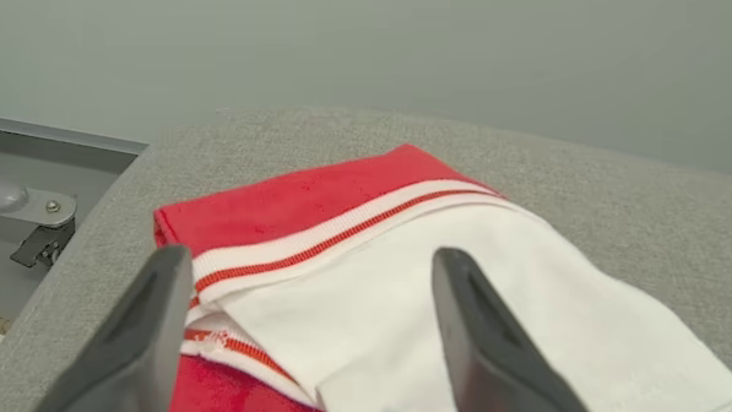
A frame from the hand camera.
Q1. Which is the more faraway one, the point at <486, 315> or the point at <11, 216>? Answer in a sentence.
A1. The point at <11, 216> is further.

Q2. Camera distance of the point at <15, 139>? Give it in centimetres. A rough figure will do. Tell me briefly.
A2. Looks like 81 centimeters.

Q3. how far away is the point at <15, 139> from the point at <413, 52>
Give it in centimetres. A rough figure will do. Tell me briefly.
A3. 59 centimeters or so.

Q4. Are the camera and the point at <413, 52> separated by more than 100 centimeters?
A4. No

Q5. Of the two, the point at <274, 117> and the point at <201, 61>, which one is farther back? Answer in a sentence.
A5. The point at <201, 61>, it's more distant.

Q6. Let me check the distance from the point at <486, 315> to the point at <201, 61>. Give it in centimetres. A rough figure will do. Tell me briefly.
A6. 61 centimeters or so.

